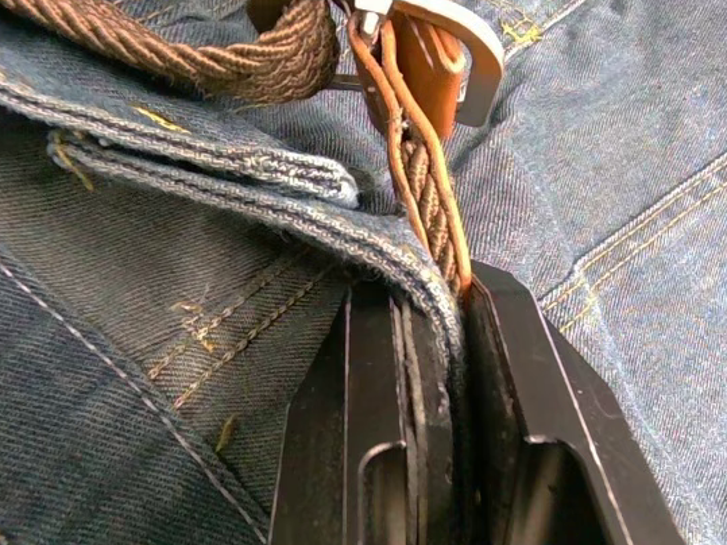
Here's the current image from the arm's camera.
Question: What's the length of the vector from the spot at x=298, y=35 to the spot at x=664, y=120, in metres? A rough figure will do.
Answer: Estimated: 0.13 m.

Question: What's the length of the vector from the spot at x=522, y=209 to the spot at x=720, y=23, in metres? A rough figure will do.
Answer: Estimated: 0.12 m.

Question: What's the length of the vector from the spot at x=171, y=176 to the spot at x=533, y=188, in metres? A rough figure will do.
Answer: Estimated: 0.09 m.

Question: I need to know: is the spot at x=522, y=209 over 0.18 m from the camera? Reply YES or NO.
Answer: NO

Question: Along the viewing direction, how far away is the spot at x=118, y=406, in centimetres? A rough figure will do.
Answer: Maybe 9 cm.

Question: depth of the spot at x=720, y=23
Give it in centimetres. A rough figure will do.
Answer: The spot at x=720, y=23 sits about 17 cm away.

